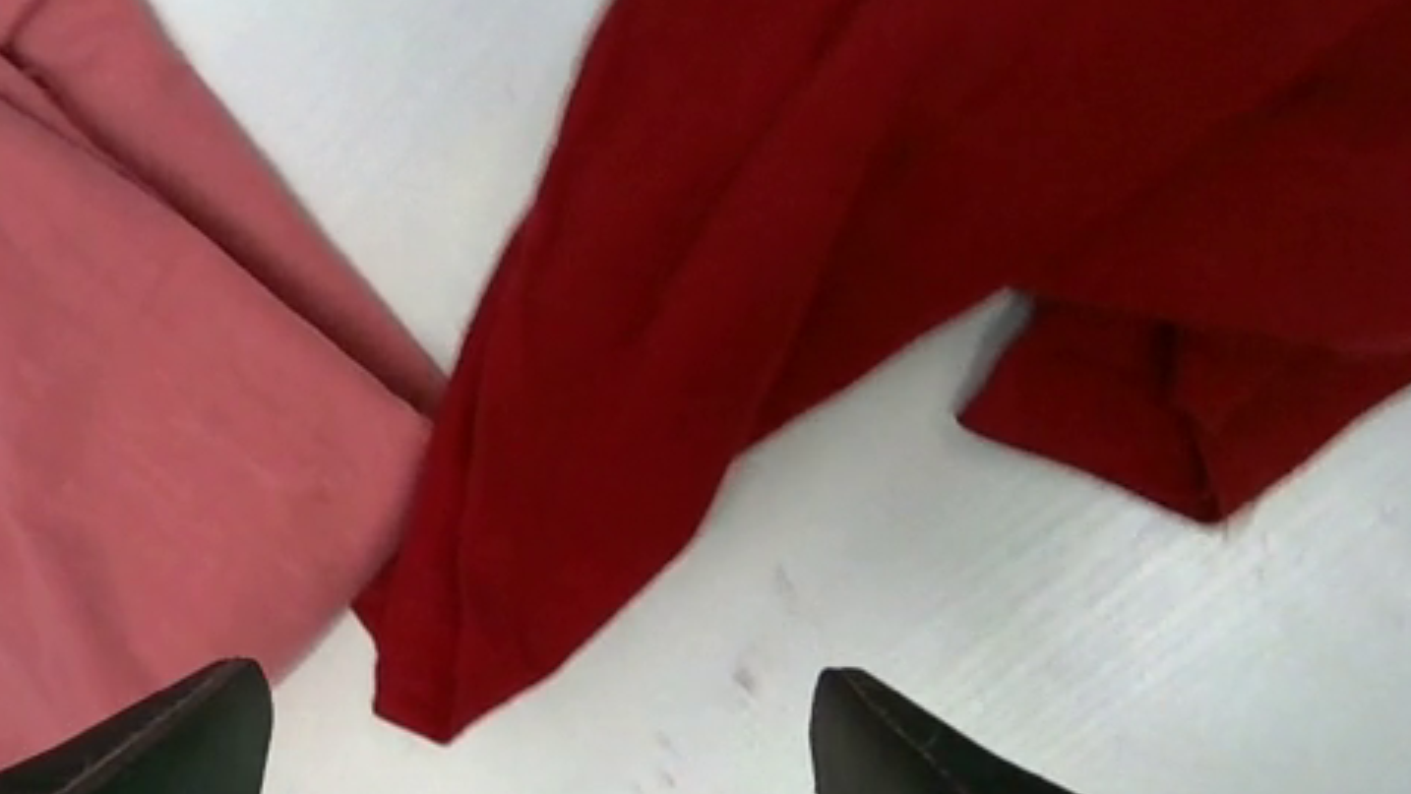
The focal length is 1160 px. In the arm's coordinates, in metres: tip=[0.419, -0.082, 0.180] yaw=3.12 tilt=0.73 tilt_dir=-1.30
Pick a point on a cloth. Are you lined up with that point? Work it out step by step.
Cloth: at (1194, 87)
Spot straight below the gripper: (705, 518)
Error right in the image ≈ 0.097 m
Error up in the image ≈ 0.092 m
Image right, in the arm's axes = (cos(yaw), sin(yaw)) = (cos(3.12), sin(3.12)) = (-1.000, 0.022)
Image up, in the arm's axes = (-sin(yaw), cos(yaw)) = (-0.022, -1.000)
Move = error right × image right + error up × image up = 0.097 × (-1.000, 0.022) + 0.092 × (-0.022, -1.000) = (-0.099, -0.090) m
Goal = tip + move = (0.419, -0.082) + (-0.099, -0.090) = (0.320, -0.172) m
Length of the move = √((-0.099)² + (-0.090)²) = 0.134 m
Lined up (within 0.02 m)? 0.134 ≥ 0.02, so no
